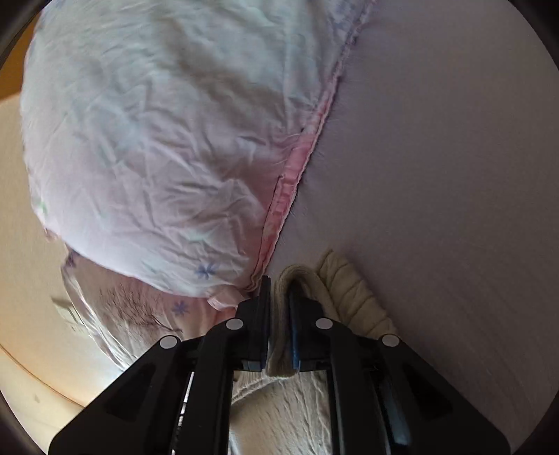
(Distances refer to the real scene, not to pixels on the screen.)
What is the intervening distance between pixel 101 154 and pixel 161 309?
236 mm

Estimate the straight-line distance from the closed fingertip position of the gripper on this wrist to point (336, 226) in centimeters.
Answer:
5.3

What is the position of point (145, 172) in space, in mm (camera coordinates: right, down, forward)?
(-80, -34, 110)

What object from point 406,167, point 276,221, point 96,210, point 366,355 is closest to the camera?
point 366,355

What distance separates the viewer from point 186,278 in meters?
0.19

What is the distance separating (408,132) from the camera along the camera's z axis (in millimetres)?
83

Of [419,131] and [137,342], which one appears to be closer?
[419,131]

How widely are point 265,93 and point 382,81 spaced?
0.233 feet

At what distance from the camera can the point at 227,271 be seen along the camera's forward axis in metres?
0.21

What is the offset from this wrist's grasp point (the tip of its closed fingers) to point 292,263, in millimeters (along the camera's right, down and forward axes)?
(12, -6, 58)

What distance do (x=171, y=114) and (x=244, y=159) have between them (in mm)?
57

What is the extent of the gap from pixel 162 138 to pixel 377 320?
14.6cm

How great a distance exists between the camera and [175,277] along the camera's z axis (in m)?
0.19

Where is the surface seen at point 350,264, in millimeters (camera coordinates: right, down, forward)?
(40, 20, 113)

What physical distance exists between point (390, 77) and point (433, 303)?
0.12 meters

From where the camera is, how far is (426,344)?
0.06 metres

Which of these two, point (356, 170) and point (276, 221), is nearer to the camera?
point (356, 170)

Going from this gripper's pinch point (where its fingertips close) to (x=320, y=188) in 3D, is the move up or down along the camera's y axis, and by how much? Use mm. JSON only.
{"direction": "up", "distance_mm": 65}

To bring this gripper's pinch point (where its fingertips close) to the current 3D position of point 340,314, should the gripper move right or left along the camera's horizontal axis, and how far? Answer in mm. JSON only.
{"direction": "right", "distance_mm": 31}

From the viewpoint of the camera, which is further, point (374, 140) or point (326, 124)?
point (326, 124)

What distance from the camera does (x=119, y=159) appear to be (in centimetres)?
9.8

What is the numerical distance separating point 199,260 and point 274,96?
14.3 centimetres

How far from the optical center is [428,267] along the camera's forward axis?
7.1 centimetres

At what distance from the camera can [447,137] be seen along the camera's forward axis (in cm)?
6.3

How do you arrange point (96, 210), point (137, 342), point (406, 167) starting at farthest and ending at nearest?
point (137, 342) → point (96, 210) → point (406, 167)

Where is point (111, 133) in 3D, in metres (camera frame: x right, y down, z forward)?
(-0.094, -0.054, 0.086)

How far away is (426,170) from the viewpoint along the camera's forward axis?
75 millimetres
